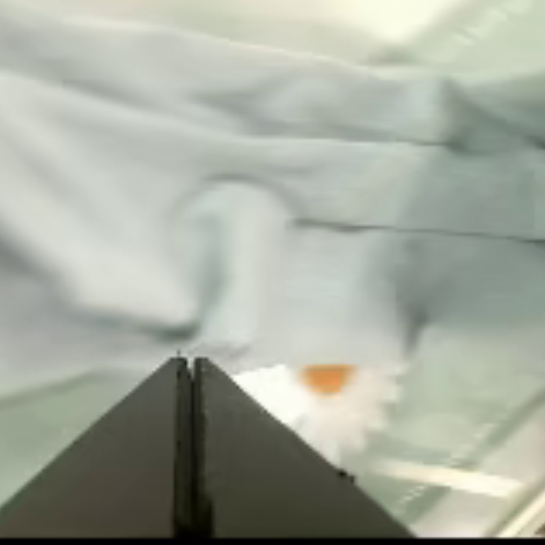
[request] Give me the range from the camera to the surface at (71, 411). I need it in millimetres.
[reply] About 383 millimeters from the camera.
[request] Estimate the real-world distance between the surface at (518, 265) and the surface at (473, 175). I need it in millimetres.
[reply] The distance is about 58 millimeters.
[request] What's the camera depth reading for the surface at (421, 477) (millimetres)?
[reply] 531 millimeters, roughly.
